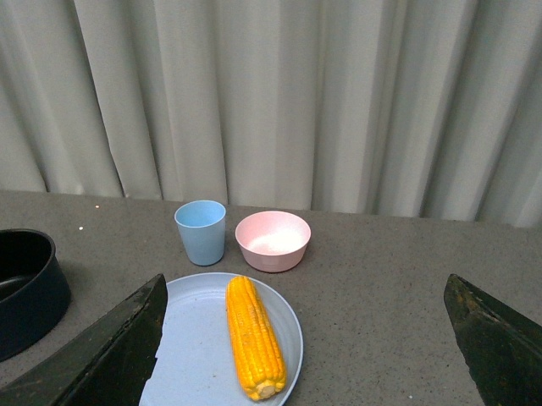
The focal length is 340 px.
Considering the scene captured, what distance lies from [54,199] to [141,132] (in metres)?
0.268

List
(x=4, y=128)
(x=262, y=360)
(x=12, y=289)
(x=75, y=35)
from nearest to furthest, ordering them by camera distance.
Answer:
1. (x=262, y=360)
2. (x=12, y=289)
3. (x=75, y=35)
4. (x=4, y=128)

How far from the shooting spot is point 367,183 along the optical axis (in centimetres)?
65.7

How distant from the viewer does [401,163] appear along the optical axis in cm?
63.8

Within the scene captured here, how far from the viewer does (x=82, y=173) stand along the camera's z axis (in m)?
0.708

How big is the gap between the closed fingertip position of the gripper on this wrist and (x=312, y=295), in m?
0.398

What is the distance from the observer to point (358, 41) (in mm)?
525

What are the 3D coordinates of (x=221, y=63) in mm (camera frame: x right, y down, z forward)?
(-85, -245, 573)

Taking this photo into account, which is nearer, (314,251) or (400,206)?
(314,251)

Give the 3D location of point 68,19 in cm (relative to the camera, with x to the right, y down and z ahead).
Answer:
(-33.6, -31.0, 55.2)

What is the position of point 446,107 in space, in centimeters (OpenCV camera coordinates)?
(29.6, -16.8, 56.6)

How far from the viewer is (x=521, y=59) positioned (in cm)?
50.4

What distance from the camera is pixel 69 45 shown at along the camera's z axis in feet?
1.868

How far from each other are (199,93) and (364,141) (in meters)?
0.303

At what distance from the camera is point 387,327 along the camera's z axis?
43.1 centimetres

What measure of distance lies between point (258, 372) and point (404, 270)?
0.305 metres

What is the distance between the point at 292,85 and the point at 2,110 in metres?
0.565

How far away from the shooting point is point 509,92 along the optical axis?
531 millimetres

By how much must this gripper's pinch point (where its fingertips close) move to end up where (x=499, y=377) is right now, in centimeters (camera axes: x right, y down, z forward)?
(4.6, 1.8, -2.1)

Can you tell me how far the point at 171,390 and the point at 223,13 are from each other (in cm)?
53.3

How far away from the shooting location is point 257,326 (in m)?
0.372

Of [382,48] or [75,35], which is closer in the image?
[382,48]

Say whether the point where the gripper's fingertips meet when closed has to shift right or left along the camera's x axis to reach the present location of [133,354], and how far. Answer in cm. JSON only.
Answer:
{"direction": "left", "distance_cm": 4.1}

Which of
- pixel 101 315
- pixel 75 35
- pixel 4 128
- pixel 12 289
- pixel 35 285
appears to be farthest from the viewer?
pixel 4 128

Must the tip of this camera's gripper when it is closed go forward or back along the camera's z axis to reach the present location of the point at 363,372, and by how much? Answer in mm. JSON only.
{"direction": "forward", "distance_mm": 277}

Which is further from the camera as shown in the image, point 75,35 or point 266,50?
point 75,35

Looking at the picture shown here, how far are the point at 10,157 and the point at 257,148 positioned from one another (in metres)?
0.535
